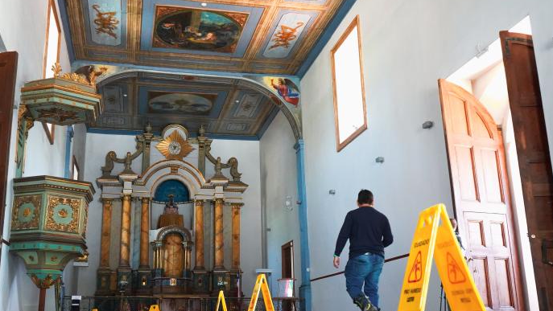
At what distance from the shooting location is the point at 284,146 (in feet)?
55.9

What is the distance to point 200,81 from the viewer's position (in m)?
15.5

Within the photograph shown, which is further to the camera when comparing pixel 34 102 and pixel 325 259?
pixel 325 259

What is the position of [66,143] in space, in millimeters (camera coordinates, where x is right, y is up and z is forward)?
(-4719, 271, 13228)

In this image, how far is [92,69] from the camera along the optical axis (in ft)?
45.7

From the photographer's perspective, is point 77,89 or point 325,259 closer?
point 77,89

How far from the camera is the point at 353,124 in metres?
11.8

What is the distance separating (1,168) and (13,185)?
1024mm

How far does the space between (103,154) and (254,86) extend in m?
6.58

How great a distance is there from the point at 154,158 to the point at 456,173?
521 inches

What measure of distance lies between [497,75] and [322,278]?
6531 mm

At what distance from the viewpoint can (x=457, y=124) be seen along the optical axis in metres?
7.72

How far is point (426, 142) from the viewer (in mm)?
8629

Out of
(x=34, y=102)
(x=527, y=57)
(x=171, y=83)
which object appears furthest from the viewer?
(x=171, y=83)

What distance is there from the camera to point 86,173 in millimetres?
18531

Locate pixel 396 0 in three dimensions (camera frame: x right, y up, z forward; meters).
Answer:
(1.93, 2.51, 9.72)

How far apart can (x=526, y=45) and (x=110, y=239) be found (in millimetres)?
14289

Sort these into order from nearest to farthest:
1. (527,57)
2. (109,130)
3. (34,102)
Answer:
(527,57), (34,102), (109,130)

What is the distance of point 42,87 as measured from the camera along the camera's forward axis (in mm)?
7634

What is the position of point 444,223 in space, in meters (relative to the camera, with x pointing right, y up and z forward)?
(0.84, -0.34, 3.03)

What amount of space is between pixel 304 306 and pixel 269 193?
5.58 metres

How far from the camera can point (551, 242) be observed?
596cm

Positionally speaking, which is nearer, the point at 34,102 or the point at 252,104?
the point at 34,102
